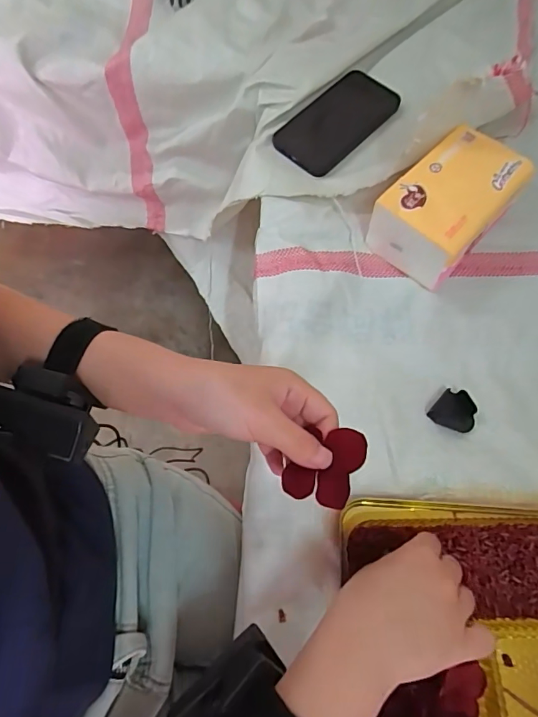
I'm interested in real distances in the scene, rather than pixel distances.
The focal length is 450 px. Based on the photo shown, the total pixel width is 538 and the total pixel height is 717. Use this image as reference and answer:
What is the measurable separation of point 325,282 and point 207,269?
351 millimetres

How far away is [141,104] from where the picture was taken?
630mm

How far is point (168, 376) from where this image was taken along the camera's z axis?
27.3 centimetres

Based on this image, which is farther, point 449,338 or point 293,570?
point 449,338

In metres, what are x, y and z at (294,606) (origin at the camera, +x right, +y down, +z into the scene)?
(0.020, 0.191, 0.353)

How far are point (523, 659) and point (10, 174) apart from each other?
88.4 centimetres

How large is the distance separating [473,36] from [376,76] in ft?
0.55

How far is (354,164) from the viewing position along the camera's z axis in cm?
52.2

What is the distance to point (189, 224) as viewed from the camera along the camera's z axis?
0.72 meters

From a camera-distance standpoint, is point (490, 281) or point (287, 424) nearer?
point (287, 424)

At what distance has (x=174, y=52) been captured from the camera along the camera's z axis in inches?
23.90

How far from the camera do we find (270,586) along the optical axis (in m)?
0.36

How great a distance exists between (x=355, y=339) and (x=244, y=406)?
0.21 metres

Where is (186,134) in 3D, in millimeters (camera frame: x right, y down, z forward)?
(-117, -320, 639)

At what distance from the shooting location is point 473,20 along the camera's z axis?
0.62 meters

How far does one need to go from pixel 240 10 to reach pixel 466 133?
1.245 feet

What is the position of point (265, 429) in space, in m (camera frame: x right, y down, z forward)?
(-0.002, 0.042, 0.269)

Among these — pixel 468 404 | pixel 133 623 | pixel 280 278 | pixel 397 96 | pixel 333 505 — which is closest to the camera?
pixel 333 505

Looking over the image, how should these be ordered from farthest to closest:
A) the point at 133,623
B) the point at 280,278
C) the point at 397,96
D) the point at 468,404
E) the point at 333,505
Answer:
1. the point at 397,96
2. the point at 280,278
3. the point at 468,404
4. the point at 133,623
5. the point at 333,505

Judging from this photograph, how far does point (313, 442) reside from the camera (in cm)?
27.3

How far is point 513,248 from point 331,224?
0.20m

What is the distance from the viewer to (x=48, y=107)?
62.1 cm
